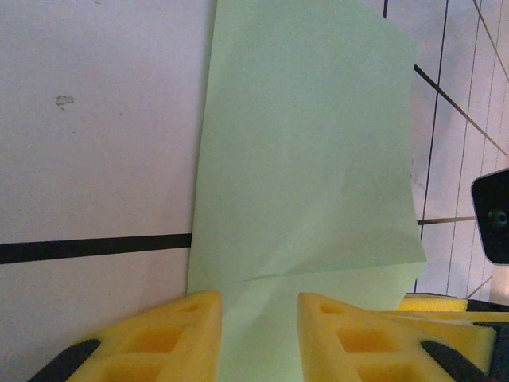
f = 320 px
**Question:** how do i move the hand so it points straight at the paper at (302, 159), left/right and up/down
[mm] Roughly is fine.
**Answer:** Right by 18 millimeters, up by 29 millimeters

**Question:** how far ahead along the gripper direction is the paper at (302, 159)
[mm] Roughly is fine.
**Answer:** 48 millimeters

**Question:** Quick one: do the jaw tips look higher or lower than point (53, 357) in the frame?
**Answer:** Higher

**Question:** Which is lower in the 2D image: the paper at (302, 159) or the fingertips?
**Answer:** The fingertips

